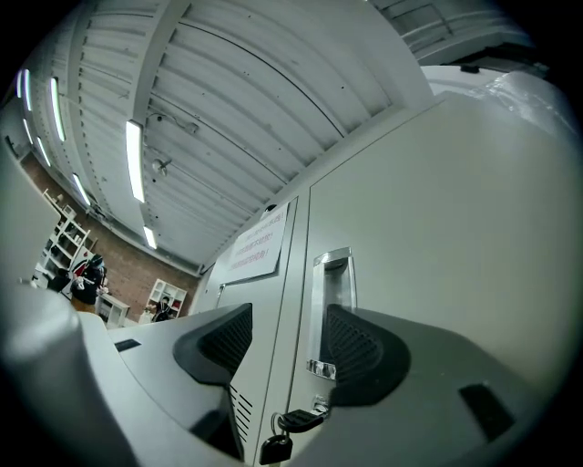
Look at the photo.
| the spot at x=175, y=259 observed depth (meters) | 3.7 |
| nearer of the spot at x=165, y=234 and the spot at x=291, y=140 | spot at x=291, y=140 |
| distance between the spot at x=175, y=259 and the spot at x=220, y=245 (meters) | 2.3 |
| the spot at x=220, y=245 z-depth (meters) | 2.8 |
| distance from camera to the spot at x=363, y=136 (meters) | 0.8 |
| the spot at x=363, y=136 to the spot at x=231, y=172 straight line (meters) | 1.3 |
